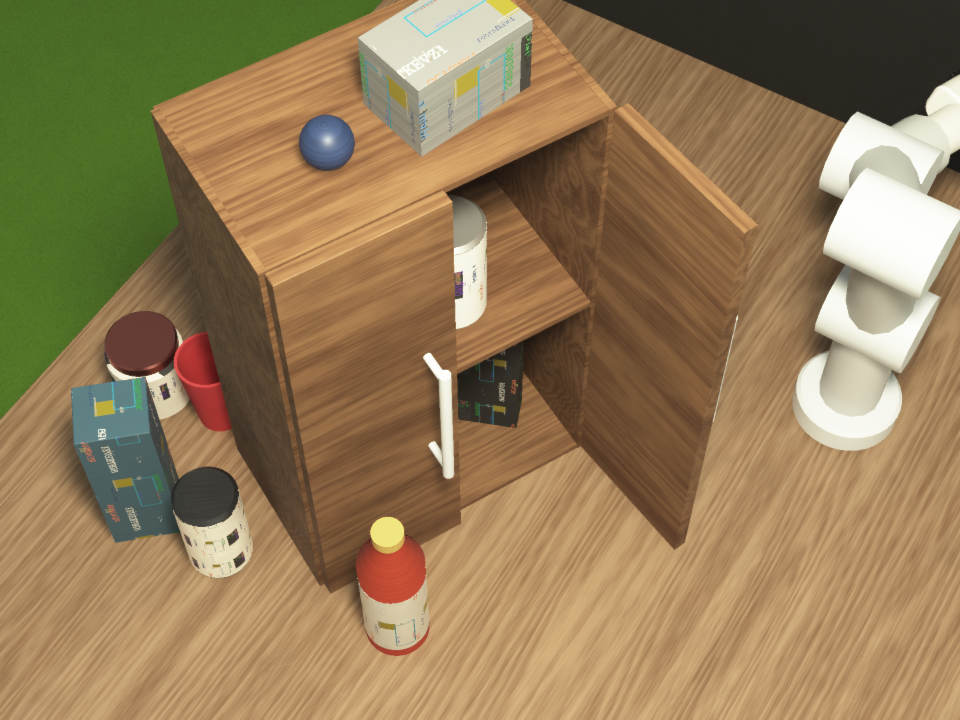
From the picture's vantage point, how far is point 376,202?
1.227 metres

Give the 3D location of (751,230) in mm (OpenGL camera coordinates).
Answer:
(205, 98, -1215)

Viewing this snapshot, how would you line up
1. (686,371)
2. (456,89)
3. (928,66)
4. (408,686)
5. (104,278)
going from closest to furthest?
1. (456,89)
2. (686,371)
3. (408,686)
4. (928,66)
5. (104,278)

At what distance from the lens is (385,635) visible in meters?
1.557

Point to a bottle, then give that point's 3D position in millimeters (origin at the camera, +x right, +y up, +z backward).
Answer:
(393, 589), at (-79, -210, -1473)

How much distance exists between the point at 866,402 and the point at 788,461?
104 millimetres

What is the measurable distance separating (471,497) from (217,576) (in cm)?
27.3

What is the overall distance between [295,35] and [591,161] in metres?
1.710

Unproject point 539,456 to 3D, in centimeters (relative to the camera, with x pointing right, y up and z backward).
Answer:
(6.3, -10.3, -171.2)

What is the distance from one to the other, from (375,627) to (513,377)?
291mm

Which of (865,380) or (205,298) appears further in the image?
(865,380)

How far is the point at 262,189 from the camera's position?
4.048 feet

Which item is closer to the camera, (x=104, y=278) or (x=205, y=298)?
(x=205, y=298)

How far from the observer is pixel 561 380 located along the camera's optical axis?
5.482 ft

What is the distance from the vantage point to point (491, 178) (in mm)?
1580

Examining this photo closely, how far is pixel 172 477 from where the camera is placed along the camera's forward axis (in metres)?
1.641

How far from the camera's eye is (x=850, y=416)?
170.4 cm

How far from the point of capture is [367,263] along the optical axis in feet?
4.029
